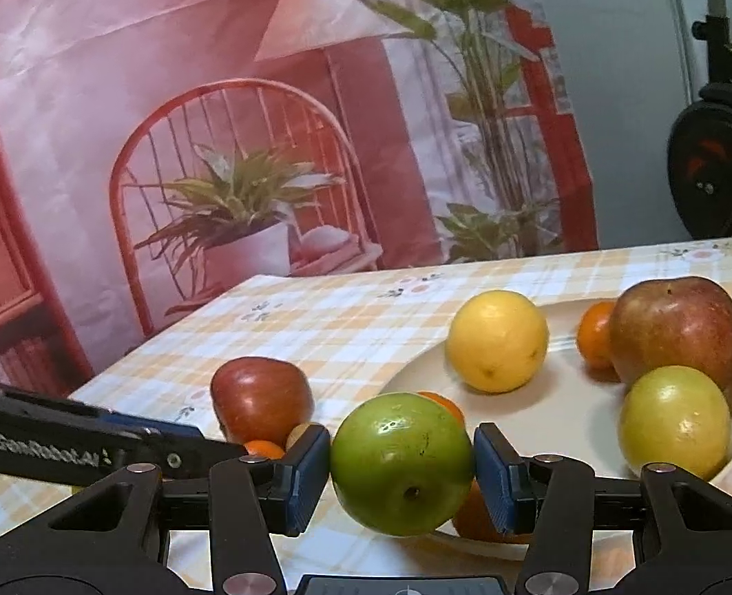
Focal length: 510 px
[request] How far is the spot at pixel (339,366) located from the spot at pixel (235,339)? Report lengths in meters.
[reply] 0.181 meters
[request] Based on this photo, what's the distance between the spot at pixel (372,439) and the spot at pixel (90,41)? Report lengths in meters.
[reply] 0.797 meters
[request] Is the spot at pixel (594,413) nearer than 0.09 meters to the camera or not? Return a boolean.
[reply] false
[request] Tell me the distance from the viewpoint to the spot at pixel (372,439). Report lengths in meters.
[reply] 0.125 meters
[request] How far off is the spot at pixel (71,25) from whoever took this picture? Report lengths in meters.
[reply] 0.620 meters
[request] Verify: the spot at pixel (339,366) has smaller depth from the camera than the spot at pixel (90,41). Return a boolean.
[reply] true
